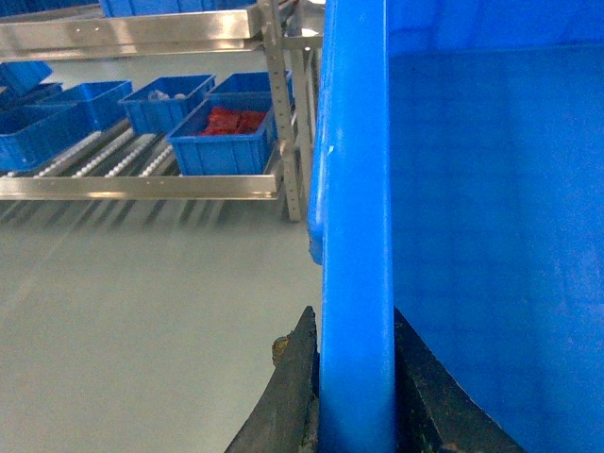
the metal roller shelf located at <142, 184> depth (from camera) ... 138.9 cm
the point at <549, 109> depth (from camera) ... 26.5 cm
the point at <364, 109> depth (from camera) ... 9.3 cm
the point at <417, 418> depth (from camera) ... 7.4 cm
